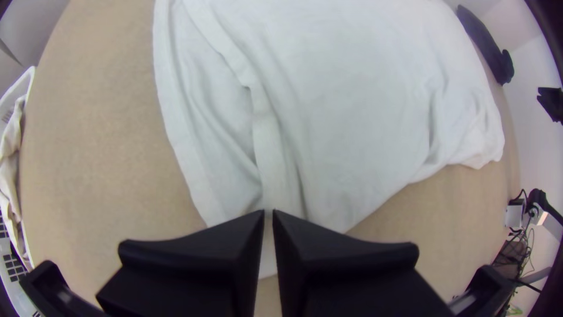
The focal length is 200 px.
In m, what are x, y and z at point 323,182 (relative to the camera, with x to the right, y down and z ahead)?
(0.041, 0.015, 0.145)

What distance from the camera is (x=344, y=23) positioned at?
0.171m

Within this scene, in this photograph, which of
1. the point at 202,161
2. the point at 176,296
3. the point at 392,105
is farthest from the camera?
the point at 392,105

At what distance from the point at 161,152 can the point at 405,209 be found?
0.220 meters

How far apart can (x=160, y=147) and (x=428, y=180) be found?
25.8 cm

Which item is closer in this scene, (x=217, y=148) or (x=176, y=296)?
(x=176, y=296)

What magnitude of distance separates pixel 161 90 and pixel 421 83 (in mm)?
264

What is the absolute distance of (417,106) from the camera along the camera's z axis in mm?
160

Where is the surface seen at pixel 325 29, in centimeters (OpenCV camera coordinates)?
(5.9, -13.3, 16.6)

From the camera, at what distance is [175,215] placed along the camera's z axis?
0.136 metres

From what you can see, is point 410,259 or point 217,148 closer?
point 410,259

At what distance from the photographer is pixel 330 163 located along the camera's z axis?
147mm

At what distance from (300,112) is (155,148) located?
0.378ft

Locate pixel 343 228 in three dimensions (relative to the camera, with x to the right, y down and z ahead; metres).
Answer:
(0.060, 0.051, 0.145)

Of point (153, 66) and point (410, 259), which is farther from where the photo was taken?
point (153, 66)

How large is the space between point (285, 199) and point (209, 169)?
0.190 feet

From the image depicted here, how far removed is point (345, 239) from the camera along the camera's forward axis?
0.192ft

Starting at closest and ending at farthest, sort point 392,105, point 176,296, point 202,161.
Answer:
point 176,296 → point 202,161 → point 392,105

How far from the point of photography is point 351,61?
162mm

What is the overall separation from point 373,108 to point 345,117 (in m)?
0.032

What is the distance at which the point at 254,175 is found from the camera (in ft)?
0.457

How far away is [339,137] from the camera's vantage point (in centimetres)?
15.1

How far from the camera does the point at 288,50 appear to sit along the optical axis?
0.516 ft
